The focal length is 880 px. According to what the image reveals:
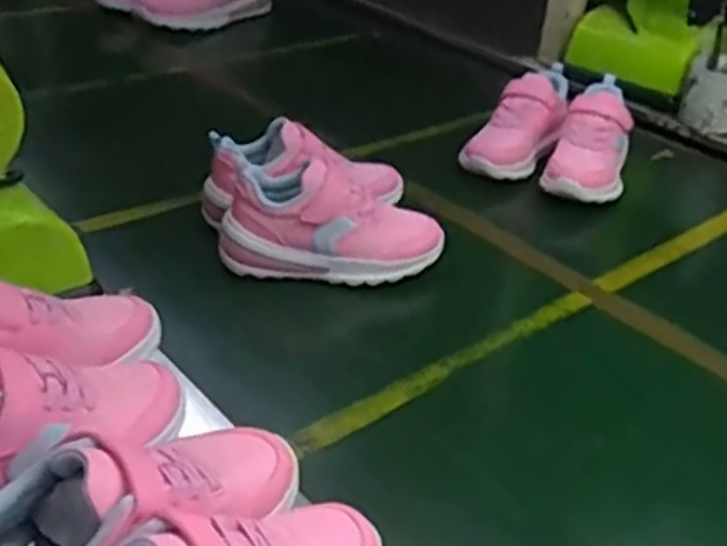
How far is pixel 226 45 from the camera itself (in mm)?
1411

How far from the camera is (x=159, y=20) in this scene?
1.331 metres

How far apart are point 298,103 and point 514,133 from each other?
0.442m

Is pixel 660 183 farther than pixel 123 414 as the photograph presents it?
Yes

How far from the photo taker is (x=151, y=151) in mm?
1412

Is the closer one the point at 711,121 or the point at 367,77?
the point at 711,121

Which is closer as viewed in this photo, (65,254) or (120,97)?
(65,254)

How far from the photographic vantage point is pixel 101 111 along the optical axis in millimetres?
1229

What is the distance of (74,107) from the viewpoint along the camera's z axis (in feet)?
3.893

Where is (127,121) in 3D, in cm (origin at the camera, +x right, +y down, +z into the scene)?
(-34.6, -22.2, 129.1)

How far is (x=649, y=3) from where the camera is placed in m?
1.111

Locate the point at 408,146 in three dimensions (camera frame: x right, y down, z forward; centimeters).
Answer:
(5.2, -14.7, 101.8)

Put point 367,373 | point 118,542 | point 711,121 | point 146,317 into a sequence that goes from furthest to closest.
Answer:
point 711,121 > point 367,373 > point 146,317 > point 118,542

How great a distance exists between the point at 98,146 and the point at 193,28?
240 millimetres

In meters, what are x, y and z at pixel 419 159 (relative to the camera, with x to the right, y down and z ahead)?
(0.064, -0.130, 1.000)

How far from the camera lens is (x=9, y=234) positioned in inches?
24.58

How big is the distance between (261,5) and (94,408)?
106.7 cm

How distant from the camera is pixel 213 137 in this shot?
81.7 centimetres

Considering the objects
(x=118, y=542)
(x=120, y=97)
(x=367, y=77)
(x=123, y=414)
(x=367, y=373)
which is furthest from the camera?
(x=367, y=77)

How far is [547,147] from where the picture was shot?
3.244ft

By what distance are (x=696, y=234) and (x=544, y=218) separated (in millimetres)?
157

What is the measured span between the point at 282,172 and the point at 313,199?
0.067 metres

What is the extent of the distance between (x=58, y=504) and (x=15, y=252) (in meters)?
0.248
